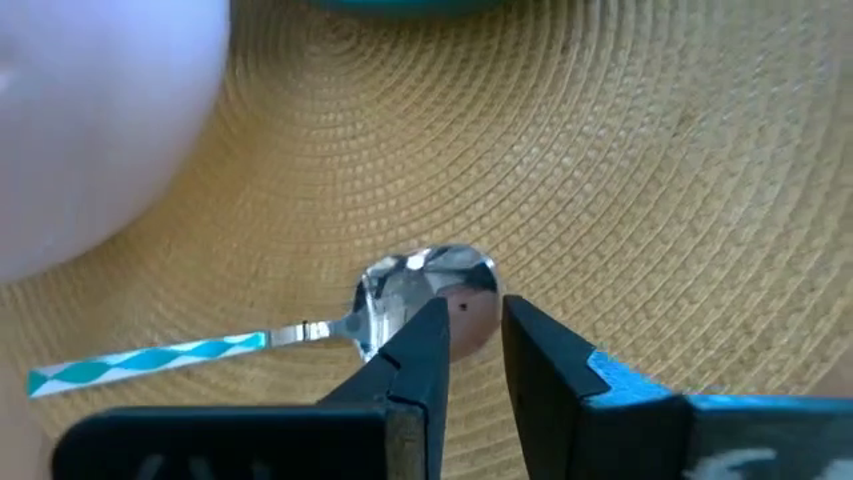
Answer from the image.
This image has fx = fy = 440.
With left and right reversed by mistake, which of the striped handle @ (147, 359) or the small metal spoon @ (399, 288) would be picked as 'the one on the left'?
The small metal spoon

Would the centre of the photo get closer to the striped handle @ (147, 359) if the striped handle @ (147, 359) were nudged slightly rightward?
Yes

